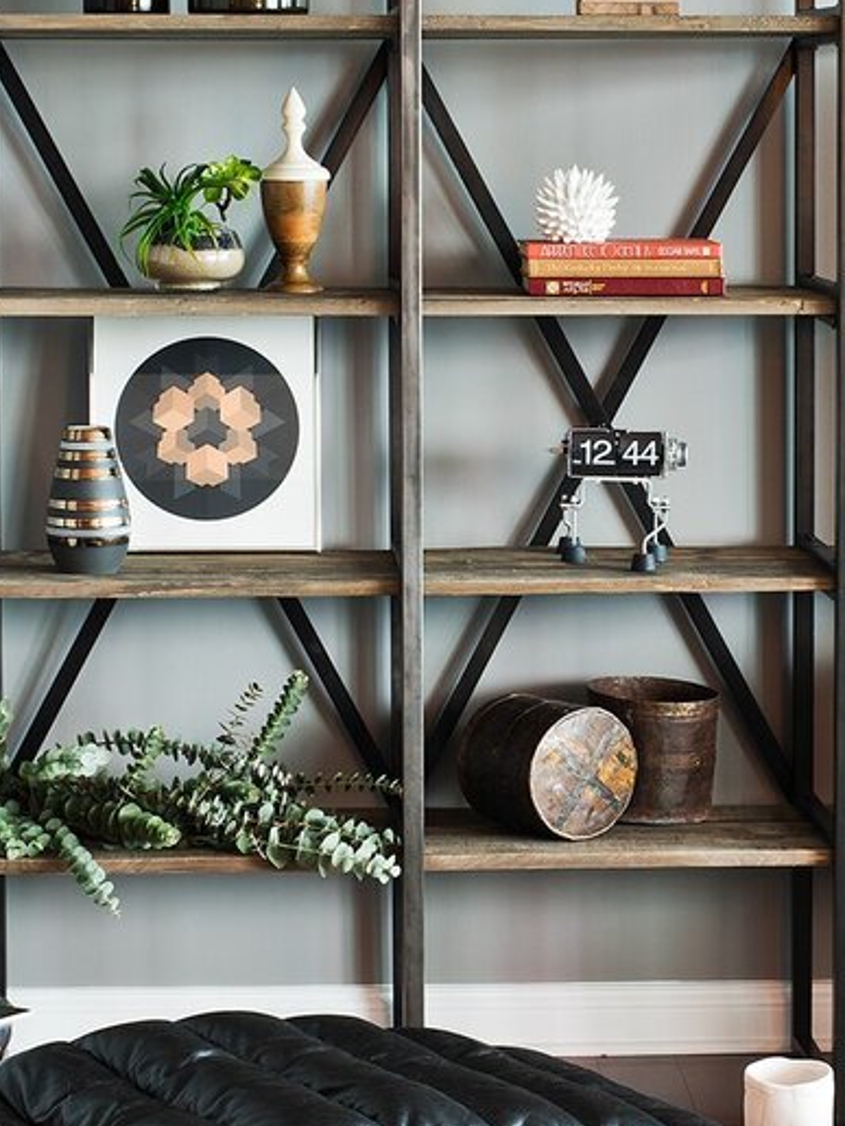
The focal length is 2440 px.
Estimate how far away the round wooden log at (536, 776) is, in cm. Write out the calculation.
Edges: (457, 767), (638, 767)
Physical size: about 28.4 cm
Apparent size = 638 - 457 = 181 px
Distance = focal length * physical size / apparent size = 2440 * 28.4 / 181 = 382.9 cm
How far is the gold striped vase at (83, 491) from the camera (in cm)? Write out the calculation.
Edges: (88, 424), (88, 575)
Physical size: about 23.0 cm
Apparent size = 575 - 424 = 151 px
Distance = focal length * physical size / apparent size = 2440 * 23.0 / 151 = 371.7 cm
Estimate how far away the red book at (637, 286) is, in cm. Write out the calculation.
Edges: (524, 285), (725, 285)
Physical size: about 30.9 cm
Apparent size = 725 - 524 = 201 px
Distance = focal length * physical size / apparent size = 2440 * 30.9 / 201 = 375.1 cm
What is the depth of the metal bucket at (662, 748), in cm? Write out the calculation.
Edges: (651, 676), (651, 824)
Physical size: about 23.7 cm
Apparent size = 824 - 676 = 148 px
Distance = focal length * physical size / apparent size = 2440 * 23.7 / 148 = 390.7 cm
